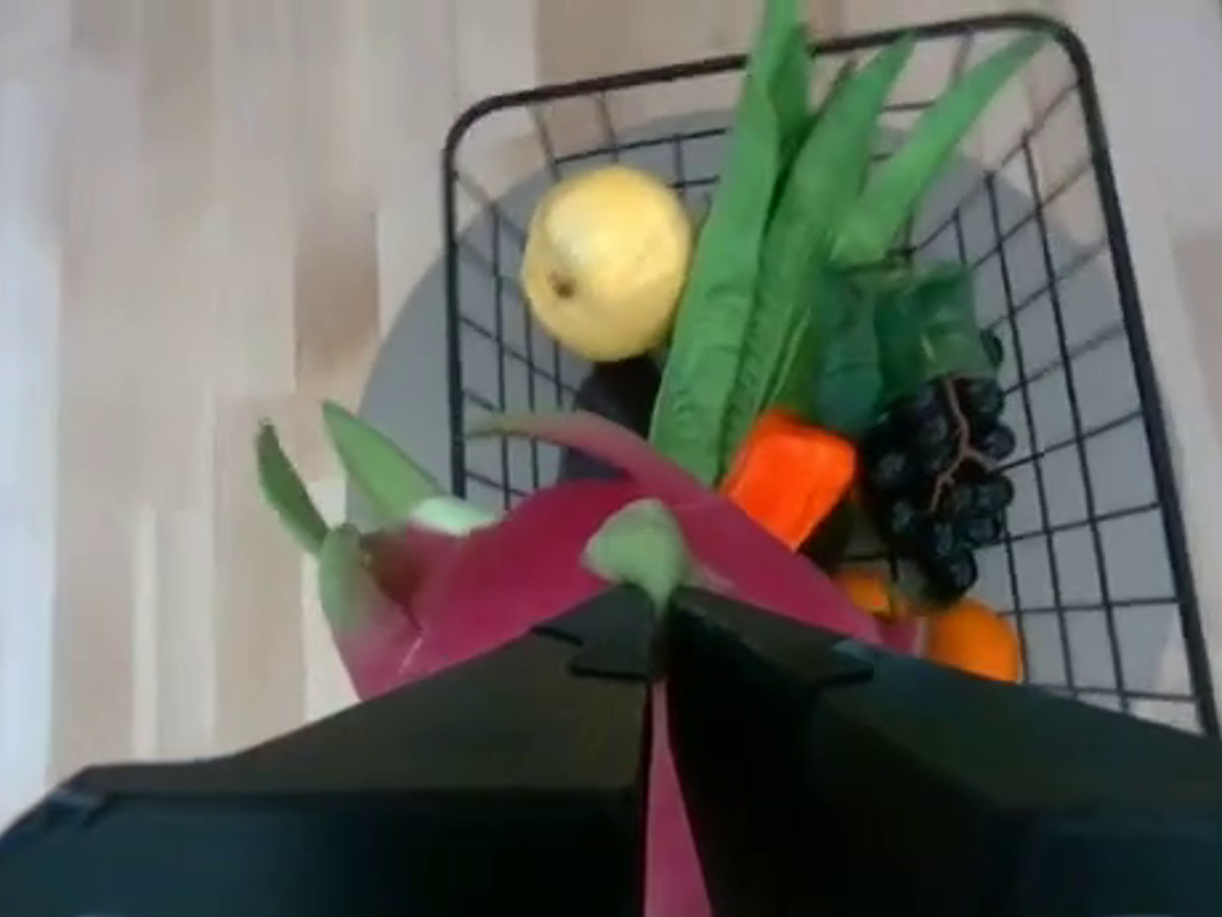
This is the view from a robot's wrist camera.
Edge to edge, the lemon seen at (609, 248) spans six centimetres.
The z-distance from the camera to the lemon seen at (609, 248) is thirty-one centimetres.
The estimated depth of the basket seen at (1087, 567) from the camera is thirty-eight centimetres.
